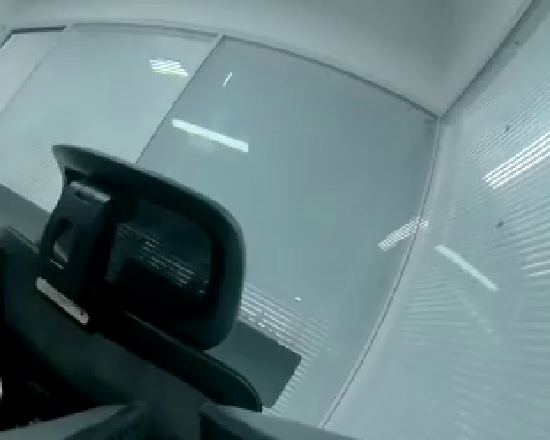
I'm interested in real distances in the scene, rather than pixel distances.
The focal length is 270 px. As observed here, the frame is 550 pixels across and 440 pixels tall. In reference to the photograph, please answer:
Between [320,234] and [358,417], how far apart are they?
0.75 metres

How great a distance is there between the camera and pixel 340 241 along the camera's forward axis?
1.17 meters

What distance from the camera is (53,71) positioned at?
1.38 metres

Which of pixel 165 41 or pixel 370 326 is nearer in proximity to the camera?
pixel 370 326

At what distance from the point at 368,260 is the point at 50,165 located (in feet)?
5.45

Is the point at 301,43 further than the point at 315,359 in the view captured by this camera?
Yes

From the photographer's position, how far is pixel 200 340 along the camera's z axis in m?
0.29

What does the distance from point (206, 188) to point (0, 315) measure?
0.96m

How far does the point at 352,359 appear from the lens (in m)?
1.01

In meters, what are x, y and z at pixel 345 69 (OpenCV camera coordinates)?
(0.426, -0.823, 1.515)

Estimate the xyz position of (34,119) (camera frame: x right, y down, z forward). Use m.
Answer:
(-1.428, -0.745, 1.232)

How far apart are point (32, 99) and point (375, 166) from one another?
2.10 m

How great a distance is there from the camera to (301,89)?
1.43 m

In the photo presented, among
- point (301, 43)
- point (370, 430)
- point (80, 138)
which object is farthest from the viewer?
point (301, 43)

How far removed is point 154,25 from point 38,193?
135.9cm

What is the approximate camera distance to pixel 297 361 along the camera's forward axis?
0.97 m

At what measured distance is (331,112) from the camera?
1.40 metres

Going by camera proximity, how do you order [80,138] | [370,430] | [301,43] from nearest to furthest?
1. [370,430]
2. [80,138]
3. [301,43]

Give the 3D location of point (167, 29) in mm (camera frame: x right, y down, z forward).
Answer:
(-589, -1293, 1545)

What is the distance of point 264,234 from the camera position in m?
1.14

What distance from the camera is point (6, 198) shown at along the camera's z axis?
40.24 inches

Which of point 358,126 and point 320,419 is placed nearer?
point 320,419

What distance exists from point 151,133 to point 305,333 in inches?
46.03
